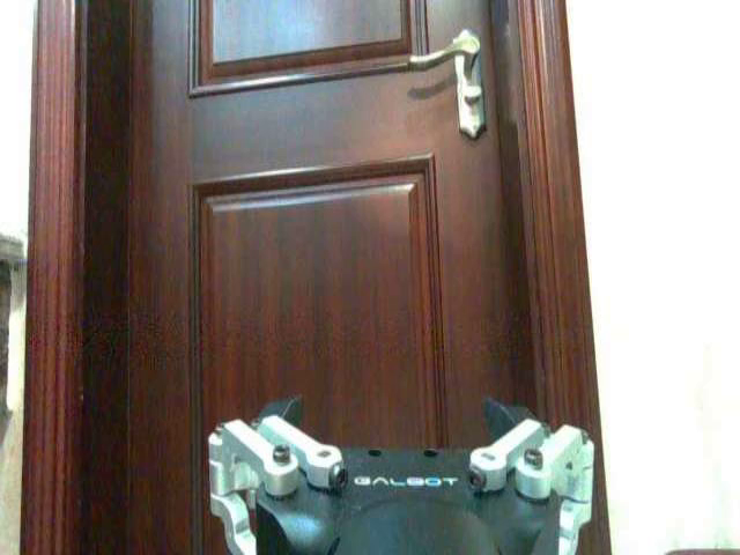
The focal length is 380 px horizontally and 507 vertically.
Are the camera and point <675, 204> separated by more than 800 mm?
No
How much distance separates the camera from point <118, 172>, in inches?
Close to 26.7 in.
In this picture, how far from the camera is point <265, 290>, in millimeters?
677 mm from the camera.
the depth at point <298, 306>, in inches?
I'd estimate 26.4 in.
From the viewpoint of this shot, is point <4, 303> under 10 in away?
No
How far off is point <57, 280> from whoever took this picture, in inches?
The camera is 22.9 in from point <57, 280>.
